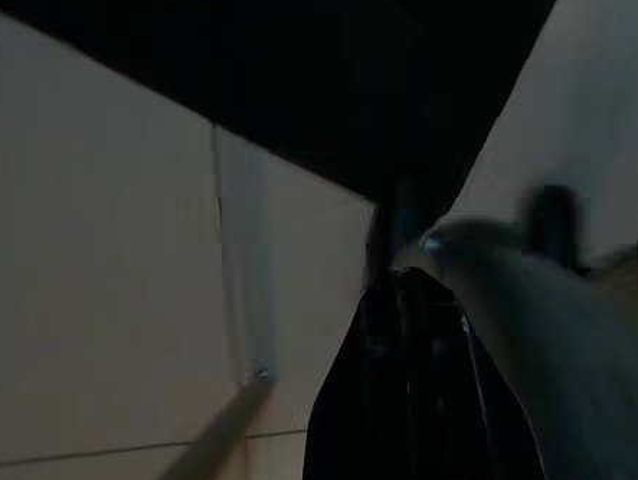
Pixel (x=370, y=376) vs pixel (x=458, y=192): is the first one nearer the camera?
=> yes
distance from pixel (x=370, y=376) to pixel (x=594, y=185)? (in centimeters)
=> 63.8 centimeters
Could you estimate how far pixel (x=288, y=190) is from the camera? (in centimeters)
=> 63.4 centimeters
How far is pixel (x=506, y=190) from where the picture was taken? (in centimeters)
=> 62.7 centimeters
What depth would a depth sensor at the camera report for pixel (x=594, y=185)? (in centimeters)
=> 63.2 centimeters
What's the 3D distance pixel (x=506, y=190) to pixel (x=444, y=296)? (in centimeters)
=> 57.1 centimeters
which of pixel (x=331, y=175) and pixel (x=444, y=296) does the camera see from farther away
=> pixel (x=331, y=175)
